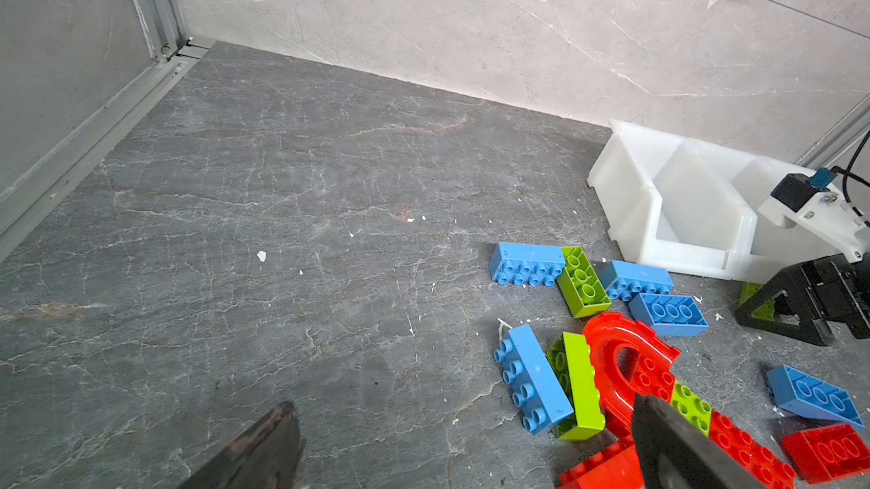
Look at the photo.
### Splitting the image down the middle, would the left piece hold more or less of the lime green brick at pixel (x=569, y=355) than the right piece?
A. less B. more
A

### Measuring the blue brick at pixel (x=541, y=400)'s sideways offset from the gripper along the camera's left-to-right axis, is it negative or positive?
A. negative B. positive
B

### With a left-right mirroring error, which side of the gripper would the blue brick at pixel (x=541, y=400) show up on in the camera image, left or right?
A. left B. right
A

